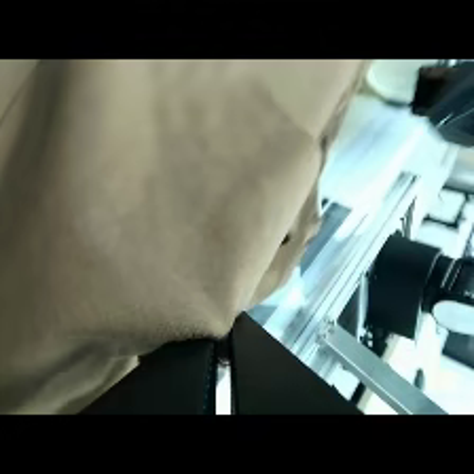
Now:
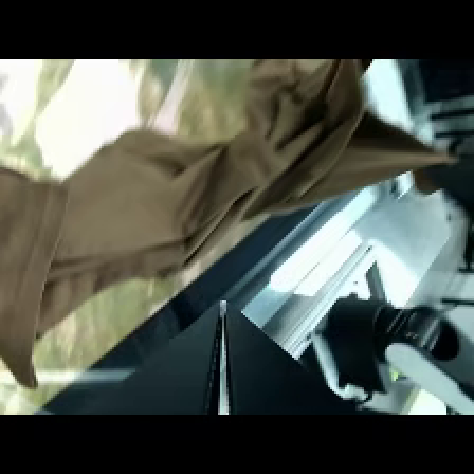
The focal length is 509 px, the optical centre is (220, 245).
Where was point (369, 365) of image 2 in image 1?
[411, 311]
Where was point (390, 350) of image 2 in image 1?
[442, 305]
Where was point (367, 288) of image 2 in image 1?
[401, 223]
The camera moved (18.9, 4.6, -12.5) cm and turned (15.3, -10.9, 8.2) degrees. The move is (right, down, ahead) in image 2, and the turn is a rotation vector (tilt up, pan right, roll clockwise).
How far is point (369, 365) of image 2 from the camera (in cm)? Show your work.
In image 1: (411, 311)
Lens distortion: small
Corrected for the turn = (411, 311) rotated by (-15.3, 10.9, -8.2) degrees = (571, 431)
Shift in x = 571 - 369 = 202 px
Pixels from centre = 571 - 220 = 351 px
Depth = (focal length * move right - pixels from centre * move ahead) / shift = (509 * 18.9 - 351 * (-12.5)) / 202 = (9620.1 - (-4387.5)) / 202 = 14007.6 / 202 = 69.3 cm
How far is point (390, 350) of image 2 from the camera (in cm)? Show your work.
In image 1: (442, 305)
Lens distortion: small
Corrected for the turn = (442, 305) rotated by (-15.3, 10.9, -8.2) degrees = (609, 419)
Shift in x = 609 - 390 = 219 px
Pixels from centre = 609 - 220 = 389 px
Depth = (focal length * move right - pixels from centre * move ahead) / shift = (509 * 18.9 - 389 * (-12.5)) / 219 = (9620.1 - (-4862.5)) / 219 = 14482.6 / 219 = 66.1 cm
